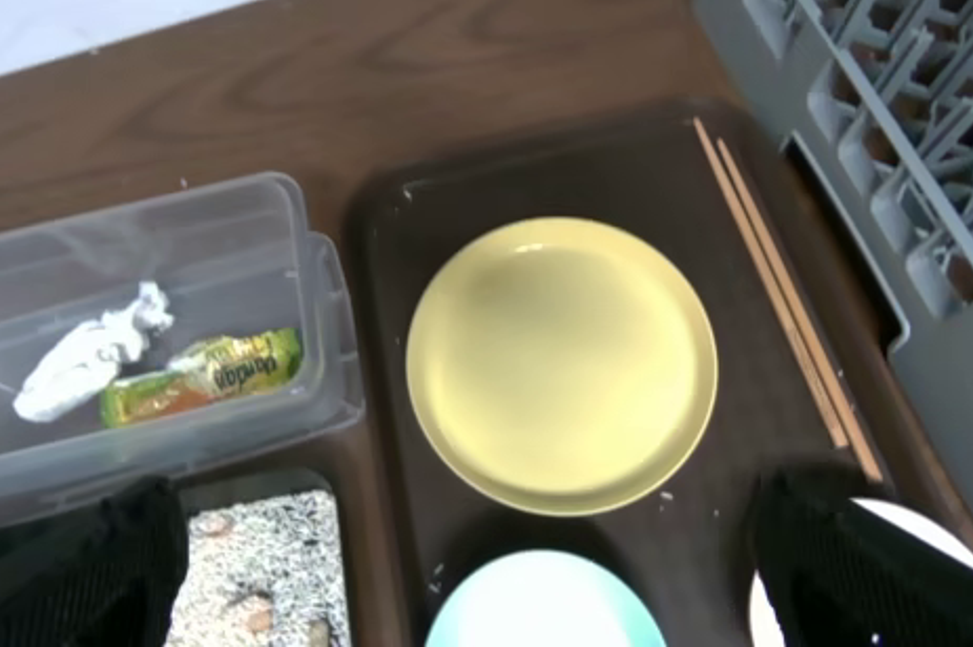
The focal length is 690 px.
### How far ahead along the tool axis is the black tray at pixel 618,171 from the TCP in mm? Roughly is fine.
roughly 389 mm

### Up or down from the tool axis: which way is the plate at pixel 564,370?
down

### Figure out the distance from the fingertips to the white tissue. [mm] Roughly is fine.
roughly 396 mm

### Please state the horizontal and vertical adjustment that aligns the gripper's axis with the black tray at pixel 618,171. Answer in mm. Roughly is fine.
right: 108 mm, down: 76 mm

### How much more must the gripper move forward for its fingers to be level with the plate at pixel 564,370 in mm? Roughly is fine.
roughly 279 mm

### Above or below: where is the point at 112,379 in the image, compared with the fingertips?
above

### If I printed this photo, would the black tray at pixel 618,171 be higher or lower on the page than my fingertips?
higher

